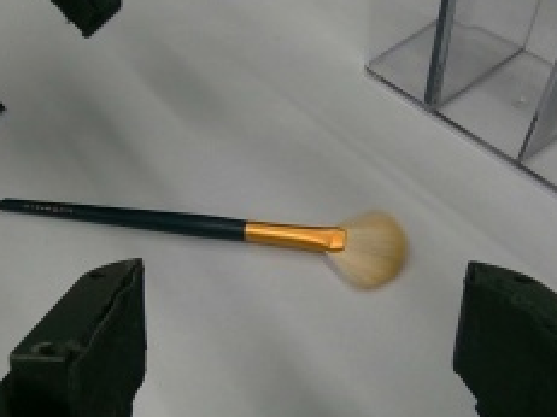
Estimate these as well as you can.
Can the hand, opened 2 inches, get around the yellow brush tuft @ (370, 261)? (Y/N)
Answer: Y.
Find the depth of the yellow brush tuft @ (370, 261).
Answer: 17.4 centimetres.
